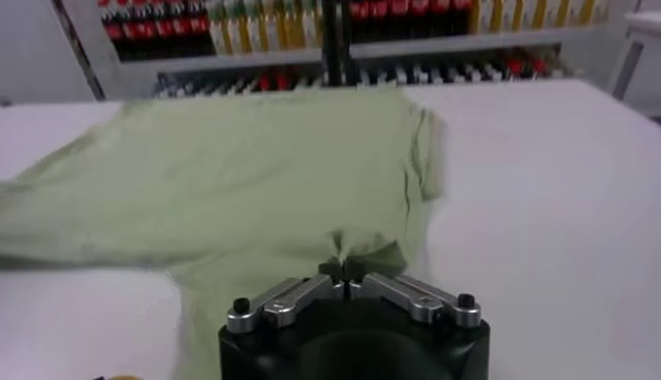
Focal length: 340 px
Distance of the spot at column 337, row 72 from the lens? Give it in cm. ~127.0 centimetres
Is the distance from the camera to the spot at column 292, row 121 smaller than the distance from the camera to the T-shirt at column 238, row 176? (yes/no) No
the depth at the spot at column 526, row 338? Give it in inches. ~8.7 inches
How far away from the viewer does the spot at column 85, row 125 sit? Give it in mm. ~601 millimetres
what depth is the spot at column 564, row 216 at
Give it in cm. ~31.4 centimetres
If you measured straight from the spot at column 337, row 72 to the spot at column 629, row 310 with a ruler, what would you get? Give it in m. ~1.181 metres
